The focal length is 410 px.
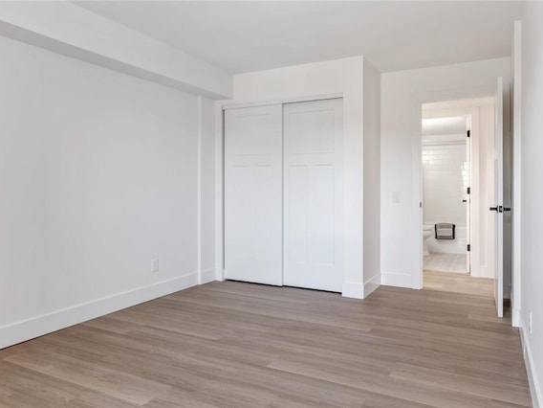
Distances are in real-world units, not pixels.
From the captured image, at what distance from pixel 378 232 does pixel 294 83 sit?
1.92 meters

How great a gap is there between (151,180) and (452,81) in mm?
3337

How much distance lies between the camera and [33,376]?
2.43 m

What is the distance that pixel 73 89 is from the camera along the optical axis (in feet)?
10.9

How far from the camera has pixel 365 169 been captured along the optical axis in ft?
13.8

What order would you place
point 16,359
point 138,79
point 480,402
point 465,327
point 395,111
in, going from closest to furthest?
point 480,402 → point 16,359 → point 465,327 → point 138,79 → point 395,111

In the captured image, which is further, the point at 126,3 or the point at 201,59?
the point at 201,59

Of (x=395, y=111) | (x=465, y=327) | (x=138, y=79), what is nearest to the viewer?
(x=465, y=327)

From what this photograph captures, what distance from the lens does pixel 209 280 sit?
491 centimetres

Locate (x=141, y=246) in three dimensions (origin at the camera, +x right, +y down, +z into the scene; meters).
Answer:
(-1.27, 0.42, 4.01)

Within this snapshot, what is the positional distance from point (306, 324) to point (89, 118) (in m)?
2.50

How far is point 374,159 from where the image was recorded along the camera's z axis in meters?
4.51

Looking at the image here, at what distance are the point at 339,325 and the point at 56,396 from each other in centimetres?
206

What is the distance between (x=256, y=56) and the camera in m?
4.17

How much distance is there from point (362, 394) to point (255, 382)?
1.97 feet

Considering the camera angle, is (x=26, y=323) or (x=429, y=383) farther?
(x=26, y=323)

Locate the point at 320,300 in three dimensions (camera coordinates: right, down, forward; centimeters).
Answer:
(50, 97, 411)

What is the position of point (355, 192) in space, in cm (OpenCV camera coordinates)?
(86, -12, 418)

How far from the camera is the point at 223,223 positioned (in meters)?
5.02

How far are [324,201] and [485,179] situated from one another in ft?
7.32

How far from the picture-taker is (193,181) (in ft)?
15.3

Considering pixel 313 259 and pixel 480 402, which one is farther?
pixel 313 259

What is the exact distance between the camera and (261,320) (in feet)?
11.4
